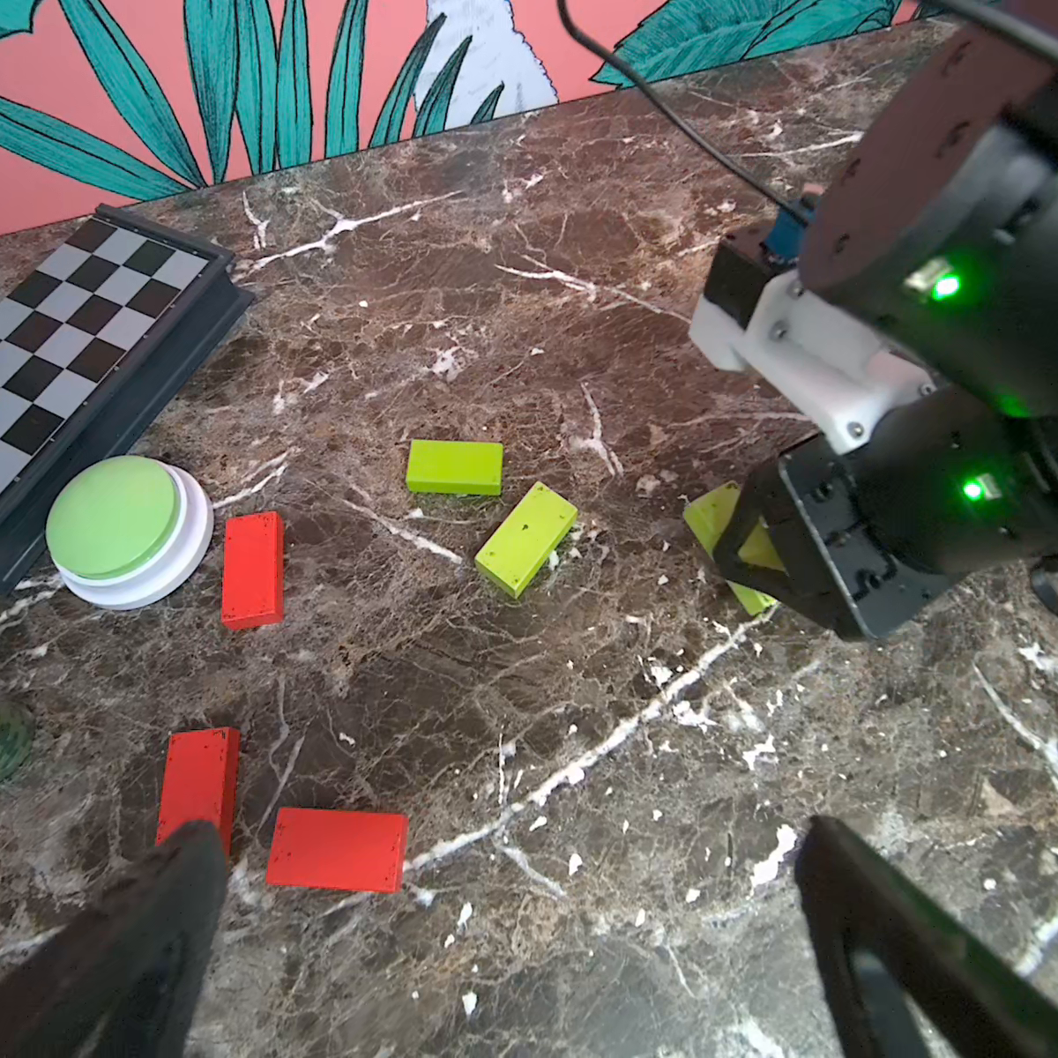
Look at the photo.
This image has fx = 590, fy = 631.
> If something is placed just right of the lime green block located at x=531, y=534 in the picture, is it on the side of the lime green block located at x=531, y=534 that faces the red block located at x=337, y=850?
no
> If this image were projected onto a thin screen and watched from behind the screen, would the red block located at x=337, y=850 appear to the right or left of the green-topped button located at x=113, y=516?
left
> If the lime green block located at x=531, y=534 drifted to the right in the image and the green-topped button located at x=113, y=516 didn't move, would the two get closer horizontally?
no
> If objects were handed over in order from the top of the image to the bottom, which of the red block located at x=337, y=850 or the green-topped button located at x=113, y=516 would be handed over first?
the green-topped button
